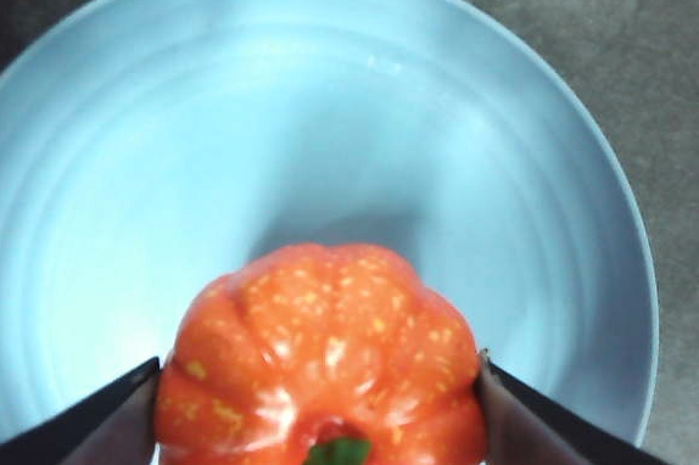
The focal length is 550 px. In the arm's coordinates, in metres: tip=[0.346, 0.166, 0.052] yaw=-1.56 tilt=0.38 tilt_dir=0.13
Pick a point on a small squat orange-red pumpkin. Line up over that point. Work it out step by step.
Small squat orange-red pumpkin: at (318, 343)
Where the gripper would land: (318, 372)
Error right in the picture: about 0.000 m
Error up in the picture: about 0.011 m
Picture right, in the arm's axes = (cos(yaw), sin(yaw)) = (cos(-1.56), sin(-1.56)) = (0.011, -1.000)
Picture up, in the arm's axes = (-sin(yaw), cos(yaw)) = (1.000, 0.011)
Move = error right * picture right + error up * picture up = 0.000 * (0.011, -1.000) + 0.011 * (1.000, 0.011) = (0.011, 0.000) m
New position = tip + move = (0.346, 0.166) + (0.011, 0.000) = (0.357, 0.166) m
Distance to move = sqrt(0.011^2 + 0.000^2) = 0.011 m
Lined up already (within 0.02 m)? 0.011 < 0.02, so yes
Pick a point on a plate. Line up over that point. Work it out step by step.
Plate: at (202, 122)
Where the gripper would land: (318, 372)
Error right in the picture: about -0.038 m
Error up in the picture: about 0.070 m
Picture right, in the arm's axes = (cos(yaw), sin(yaw)) = (cos(-1.56), sin(-1.56)) = (0.011, -1.000)
Picture up, in the arm's axes = (-sin(yaw), cos(yaw)) = (1.000, 0.011)
Move = error right * picture right + error up * picture up = -0.038 * (0.011, -1.000) + 0.070 * (1.000, 0.011) = (0.070, 0.039) m
New position = tip + move = (0.346, 0.166) + (0.070, 0.039) = (0.416, 0.205) m
Distance to move = sqrt(0.070^2 + 0.039^2) = 0.080 m
Lined up already (within 0.02 m)? 0.080 >= 0.02, so no
